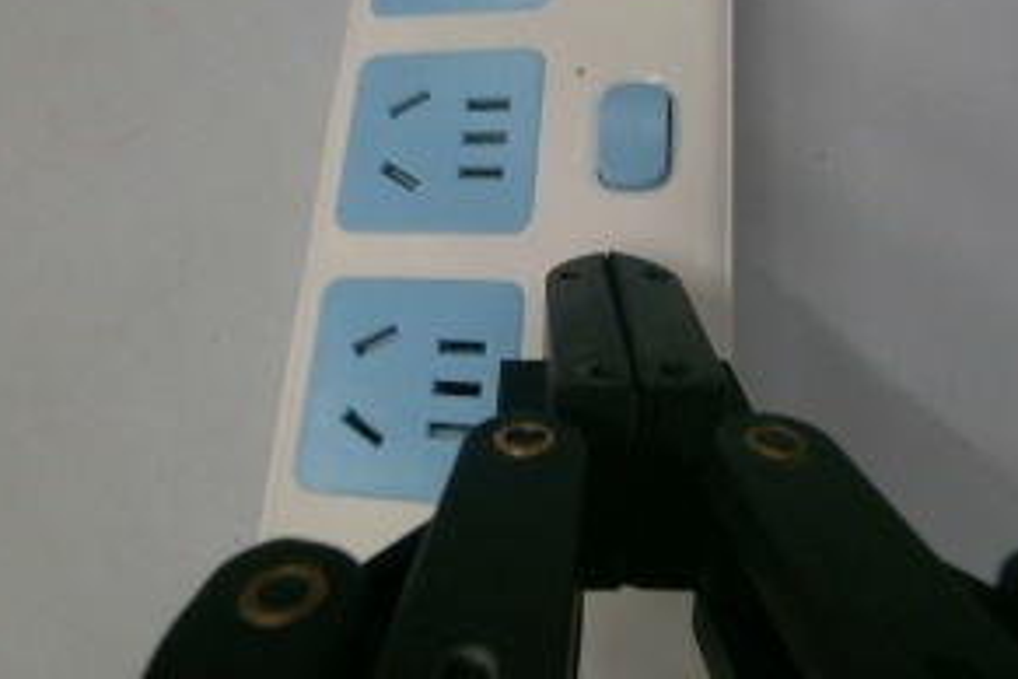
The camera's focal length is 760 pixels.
What's the distance from my viewpoint to the power strip @ column 526, row 152? (Unit: inches) Tell me briefly.
4.9 inches from the camera.
From this photo, how wide is the blue switch @ column 634, row 145? (Unit: inches) Tell me briefly.
The blue switch @ column 634, row 145: about 0.4 inches.
Tell me the distance between the power strip @ column 526, row 152 and the blue switch @ column 634, row 145. (Unit: inches) Tell me briefly.
Estimated: 0.7 inches.
Quick one: depth of the blue switch @ column 634, row 145? (Unit: inches) Tell me briefly.
4.8 inches from the camera.
